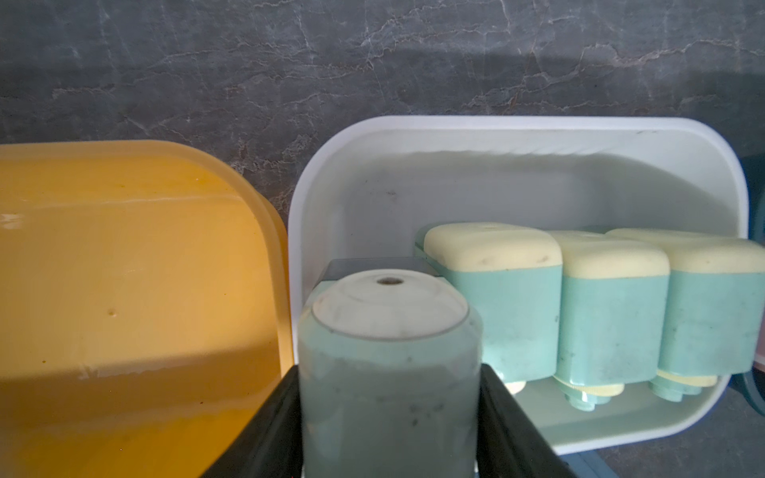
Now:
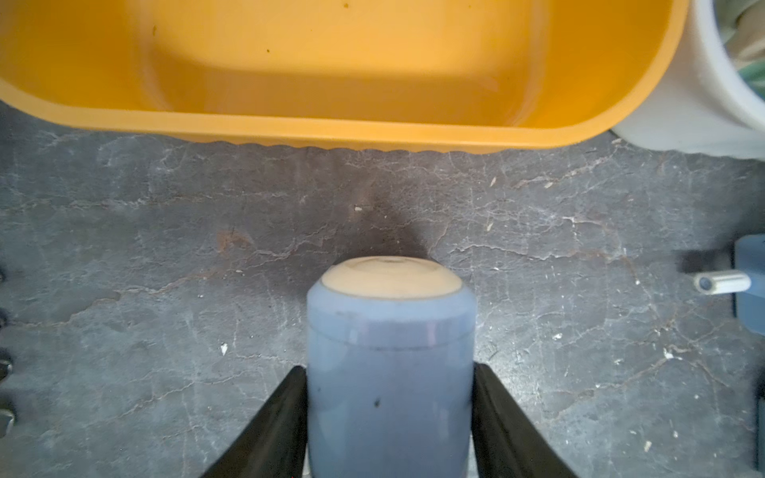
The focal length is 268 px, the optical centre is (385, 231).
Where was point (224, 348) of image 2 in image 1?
out of view
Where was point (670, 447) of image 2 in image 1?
out of view
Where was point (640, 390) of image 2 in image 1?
out of view
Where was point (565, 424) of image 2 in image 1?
out of view
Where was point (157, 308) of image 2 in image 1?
out of view
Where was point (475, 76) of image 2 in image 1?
[239, 348]
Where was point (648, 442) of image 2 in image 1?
out of view
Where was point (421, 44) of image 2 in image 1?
[188, 330]
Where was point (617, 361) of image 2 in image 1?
out of view
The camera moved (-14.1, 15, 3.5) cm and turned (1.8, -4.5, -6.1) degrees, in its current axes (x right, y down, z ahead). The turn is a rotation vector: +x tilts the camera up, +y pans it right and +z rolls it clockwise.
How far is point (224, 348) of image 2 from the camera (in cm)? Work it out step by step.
Same point in image 1: out of view, so can't triangulate
Estimated depth ≈ 15.3 cm
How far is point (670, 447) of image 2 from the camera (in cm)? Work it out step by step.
Same point in image 1: out of view, so can't triangulate
Estimated depth ≈ 16.6 cm
